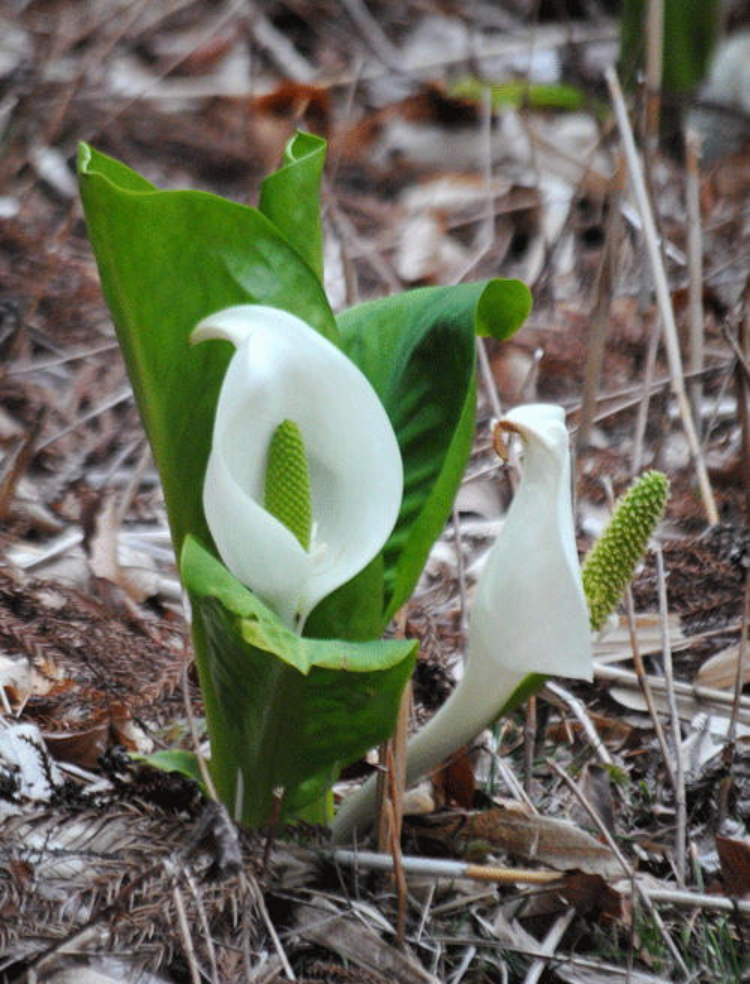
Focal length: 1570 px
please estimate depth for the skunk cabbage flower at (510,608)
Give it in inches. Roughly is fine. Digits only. 19
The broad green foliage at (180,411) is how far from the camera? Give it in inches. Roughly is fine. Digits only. 20
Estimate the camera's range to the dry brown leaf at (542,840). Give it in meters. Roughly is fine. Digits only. 0.55
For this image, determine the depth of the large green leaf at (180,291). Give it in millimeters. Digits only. 490
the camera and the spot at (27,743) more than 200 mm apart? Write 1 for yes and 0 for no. 1
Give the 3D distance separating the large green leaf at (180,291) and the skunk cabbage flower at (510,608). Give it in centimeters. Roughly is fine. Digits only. 14
